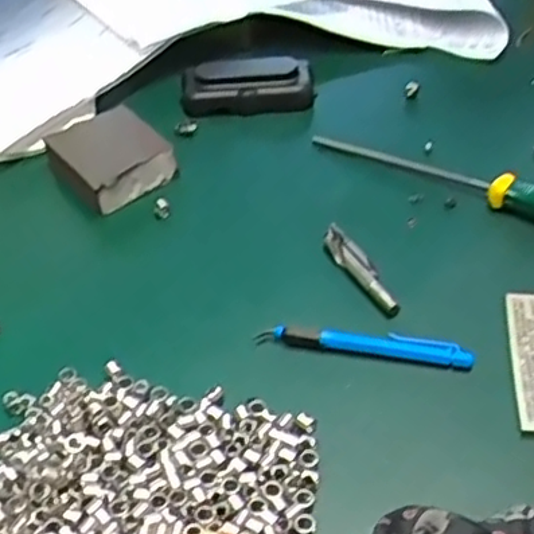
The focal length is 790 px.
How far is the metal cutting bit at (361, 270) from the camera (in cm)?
50.9
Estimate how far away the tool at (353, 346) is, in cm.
46.7
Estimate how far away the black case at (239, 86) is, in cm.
65.4
